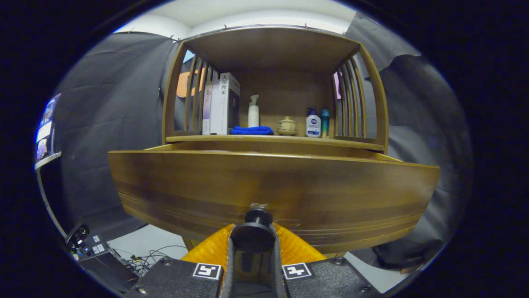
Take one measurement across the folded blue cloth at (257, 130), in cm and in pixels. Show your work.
True size ~ 14.3 cm
Opposite edges: (231, 130), (273, 131)
Size in the image = sqrt((273 - 231)**2 + (131 - 130)**2) = 42 px
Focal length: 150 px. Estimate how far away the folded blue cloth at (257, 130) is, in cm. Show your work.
Distance from the camera = focal length * true size / size in the image = 150 * 14.3 / 42 = 51.1 cm
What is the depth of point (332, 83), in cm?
50.5
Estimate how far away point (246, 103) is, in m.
0.612
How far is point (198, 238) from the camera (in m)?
0.172
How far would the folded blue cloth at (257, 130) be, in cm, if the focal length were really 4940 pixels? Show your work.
Distance from the camera = focal length * true size / size in the image = 4940 * 14.3 / 42 = 1682.0 cm
